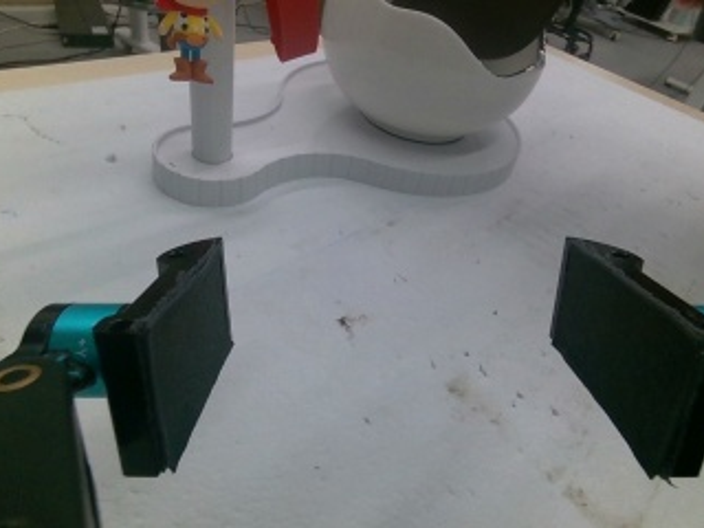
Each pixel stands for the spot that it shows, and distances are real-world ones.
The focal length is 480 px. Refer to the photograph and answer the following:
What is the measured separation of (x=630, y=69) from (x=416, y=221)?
3.09 m

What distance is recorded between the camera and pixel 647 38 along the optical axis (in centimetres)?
334.5

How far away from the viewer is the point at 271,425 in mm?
158

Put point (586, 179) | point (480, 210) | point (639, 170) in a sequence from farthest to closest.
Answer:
point (639, 170), point (586, 179), point (480, 210)

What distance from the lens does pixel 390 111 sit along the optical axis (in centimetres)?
27.1

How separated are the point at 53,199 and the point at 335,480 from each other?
18.0 cm

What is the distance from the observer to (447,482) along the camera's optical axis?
6.09 inches

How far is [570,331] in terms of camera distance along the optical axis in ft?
0.33

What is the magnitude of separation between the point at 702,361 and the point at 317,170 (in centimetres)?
22.5

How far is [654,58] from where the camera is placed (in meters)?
2.99

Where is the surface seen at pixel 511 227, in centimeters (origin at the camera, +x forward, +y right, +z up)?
(27.1, 9.1, 2.1)

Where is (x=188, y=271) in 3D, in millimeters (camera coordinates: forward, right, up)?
(87, -30, -1)

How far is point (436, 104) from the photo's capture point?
10.16 inches

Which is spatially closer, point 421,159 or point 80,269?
point 80,269

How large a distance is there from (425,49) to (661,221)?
0.648ft

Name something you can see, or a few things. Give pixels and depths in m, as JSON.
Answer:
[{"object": "bowl", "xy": [432, 75], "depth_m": 0.244}]

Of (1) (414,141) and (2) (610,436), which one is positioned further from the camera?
(1) (414,141)

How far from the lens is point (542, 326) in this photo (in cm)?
21.7
